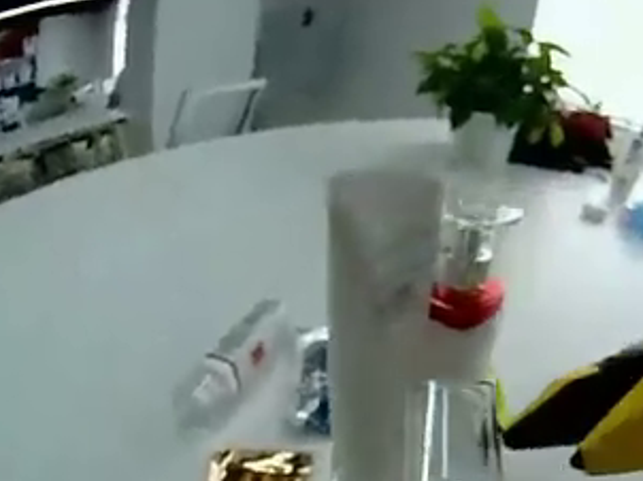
What's the camera's distance to pixel column 299, row 137?
around 47 in
camera-to-pixel column 550, row 177 minus camera-to-pixel column 465, row 222?
around 32 in
Depth reading at pixel column 243, row 143?
around 44 in
